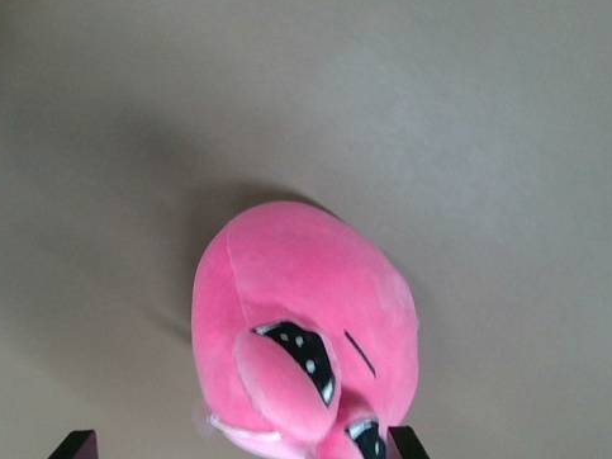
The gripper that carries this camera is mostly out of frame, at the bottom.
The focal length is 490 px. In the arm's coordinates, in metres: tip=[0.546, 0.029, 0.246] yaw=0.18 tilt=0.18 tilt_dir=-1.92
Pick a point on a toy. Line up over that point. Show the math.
Toy: pixel (304, 346)
Where the gripper would land: (267, 333)
Error right in the image ≈ 0.018 m
Error up in the image ≈ -0.008 m
Image right, in the arm's axes = (cos(yaw), sin(yaw)) = (cos(0.18), sin(0.18)) = (0.984, 0.179)
Image up, in the arm's axes = (-sin(yaw), cos(yaw)) = (-0.179, 0.984)
Move = error right × image right + error up × image up = 0.018 × (0.984, 0.179) + (-0.008) × (-0.179, 0.984) = (0.019, -0.005) m
Goal = tip + move = (0.546, 0.029) + (0.019, -0.005) = (0.565, 0.024) m
Length of the move = √(0.019² + (-0.005)²) = 0.01965 m
Lined up already (within 0.02 m)? 0.01965 < 0.02, so yes
